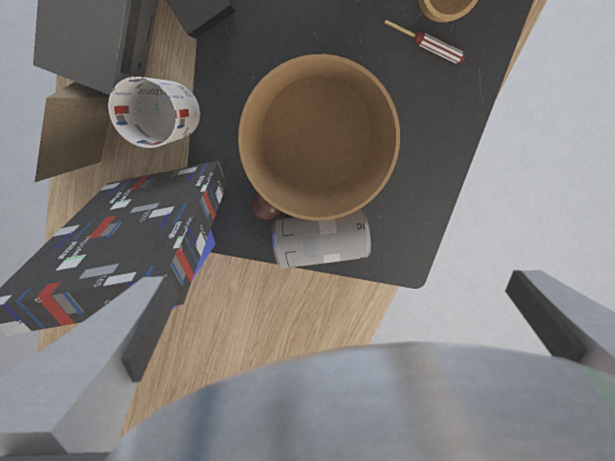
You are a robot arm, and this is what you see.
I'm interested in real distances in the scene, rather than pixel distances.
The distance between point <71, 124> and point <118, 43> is 10 cm.
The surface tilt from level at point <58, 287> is 78 degrees.
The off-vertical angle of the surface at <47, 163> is 0 degrees.
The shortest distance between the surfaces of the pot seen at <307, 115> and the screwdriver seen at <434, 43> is 7 cm.
